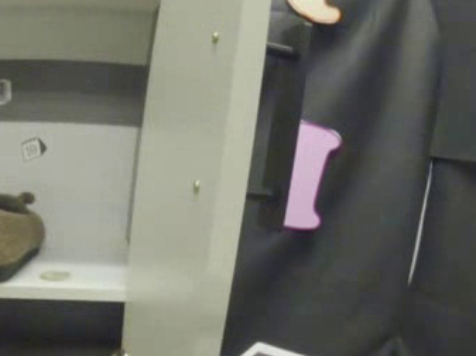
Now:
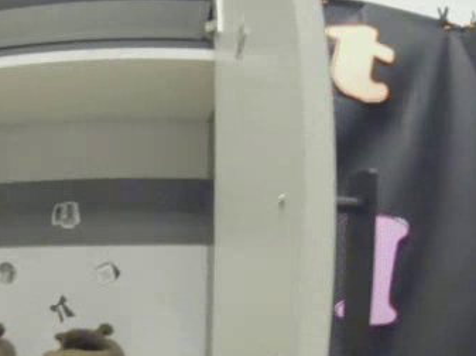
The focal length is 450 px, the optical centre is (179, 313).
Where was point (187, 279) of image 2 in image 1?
[112, 157]
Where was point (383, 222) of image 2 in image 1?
[312, 130]
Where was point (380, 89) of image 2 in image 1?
[333, 13]
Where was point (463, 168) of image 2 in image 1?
[404, 95]
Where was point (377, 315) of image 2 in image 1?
[299, 219]
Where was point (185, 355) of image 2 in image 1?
[105, 227]
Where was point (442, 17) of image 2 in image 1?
out of view
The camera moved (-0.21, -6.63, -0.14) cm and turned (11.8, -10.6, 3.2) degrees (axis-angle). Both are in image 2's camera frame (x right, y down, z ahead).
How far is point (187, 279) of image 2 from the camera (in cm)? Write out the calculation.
Match in image 1: (112, 157)
Lens distortion: too large to triangulate
Depth by eye ≈ 74.6 cm
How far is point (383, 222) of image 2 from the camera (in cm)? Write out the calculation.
Match in image 1: (312, 130)
Lens distortion: too large to triangulate
Depth by eye ≈ 98.4 cm
